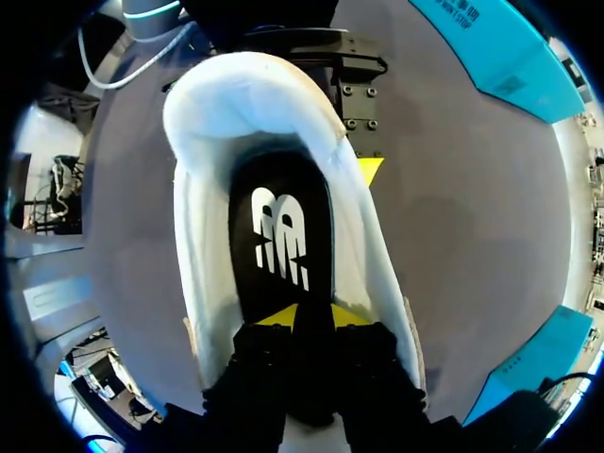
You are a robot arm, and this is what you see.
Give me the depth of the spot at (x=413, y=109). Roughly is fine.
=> 6 in
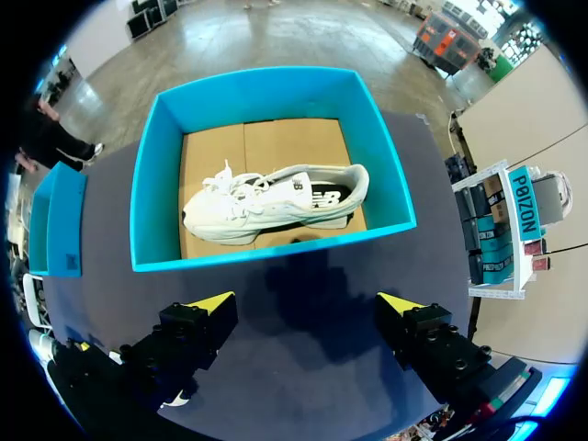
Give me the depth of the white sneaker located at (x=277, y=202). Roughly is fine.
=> 9 in
